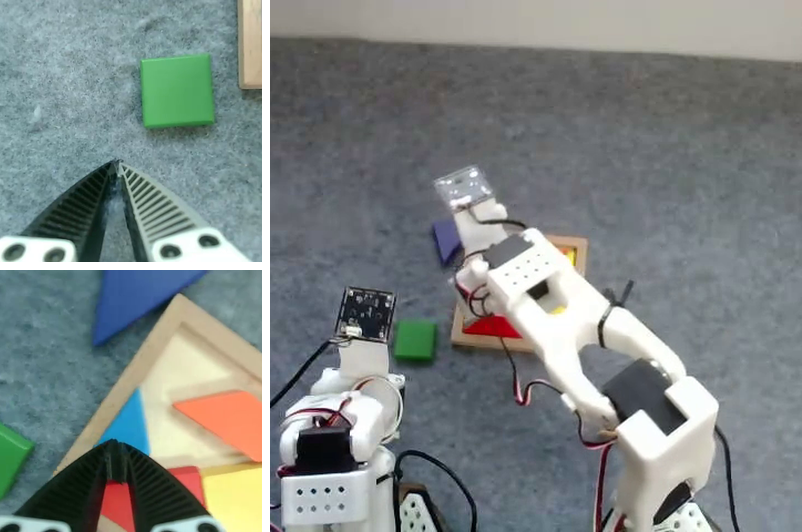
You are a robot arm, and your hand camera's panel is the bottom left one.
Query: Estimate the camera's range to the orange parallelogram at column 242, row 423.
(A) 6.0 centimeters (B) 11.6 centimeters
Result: (B)
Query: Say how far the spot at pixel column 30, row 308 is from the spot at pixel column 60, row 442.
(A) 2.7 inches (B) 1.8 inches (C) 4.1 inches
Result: (A)
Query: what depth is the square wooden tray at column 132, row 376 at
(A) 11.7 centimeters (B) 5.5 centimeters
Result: (A)
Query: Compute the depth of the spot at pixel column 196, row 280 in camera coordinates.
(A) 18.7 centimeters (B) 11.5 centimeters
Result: (B)
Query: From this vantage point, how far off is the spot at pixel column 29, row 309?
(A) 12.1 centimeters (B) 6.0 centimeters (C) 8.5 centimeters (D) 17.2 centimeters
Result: (A)
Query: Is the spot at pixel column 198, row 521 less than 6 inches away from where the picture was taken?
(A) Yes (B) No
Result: (A)
